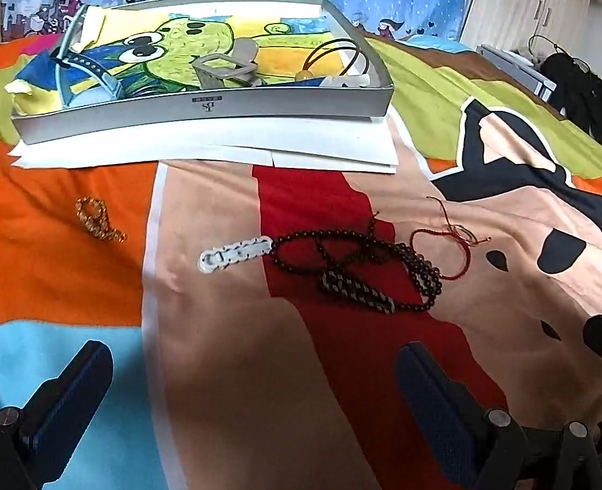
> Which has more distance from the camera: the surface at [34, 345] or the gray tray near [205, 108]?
gray tray near [205, 108]
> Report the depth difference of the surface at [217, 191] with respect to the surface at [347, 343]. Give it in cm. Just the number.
7.6
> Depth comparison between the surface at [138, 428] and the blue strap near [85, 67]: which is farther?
blue strap near [85, 67]
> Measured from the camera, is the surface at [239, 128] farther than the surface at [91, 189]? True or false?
True.
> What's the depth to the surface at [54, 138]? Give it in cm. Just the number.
22.5
